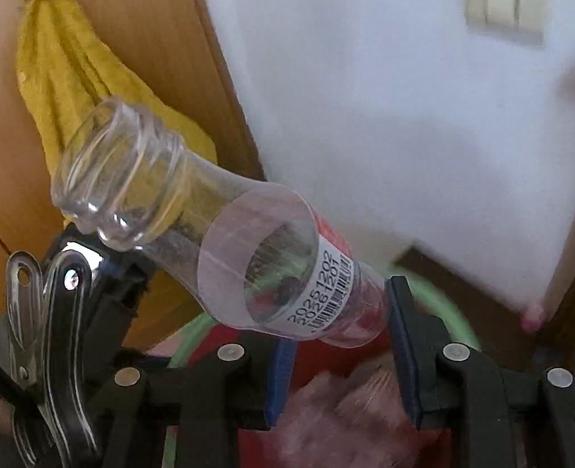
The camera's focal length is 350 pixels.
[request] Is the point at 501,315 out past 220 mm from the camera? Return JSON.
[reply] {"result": true}
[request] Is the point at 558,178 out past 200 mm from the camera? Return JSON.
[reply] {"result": true}
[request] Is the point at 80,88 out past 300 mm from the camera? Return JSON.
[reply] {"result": true}
